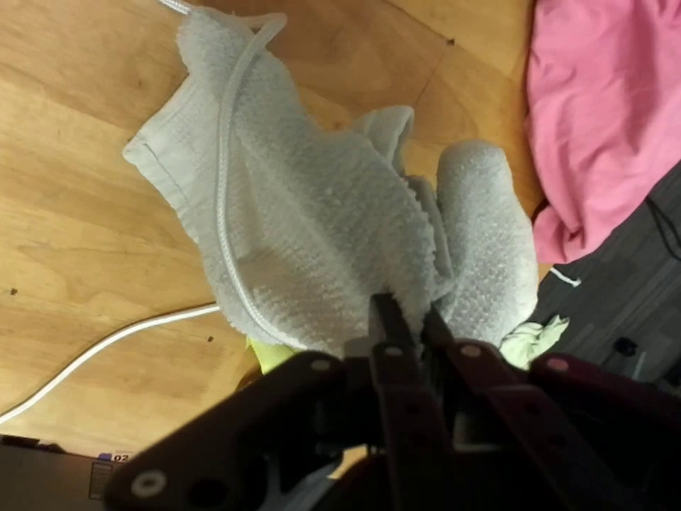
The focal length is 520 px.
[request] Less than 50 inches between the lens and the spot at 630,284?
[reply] No
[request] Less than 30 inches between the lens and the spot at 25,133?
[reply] Yes
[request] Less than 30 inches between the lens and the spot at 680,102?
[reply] Yes
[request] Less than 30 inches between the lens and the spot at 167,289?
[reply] Yes
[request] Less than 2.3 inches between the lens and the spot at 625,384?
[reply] No
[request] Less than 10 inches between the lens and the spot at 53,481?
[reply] No
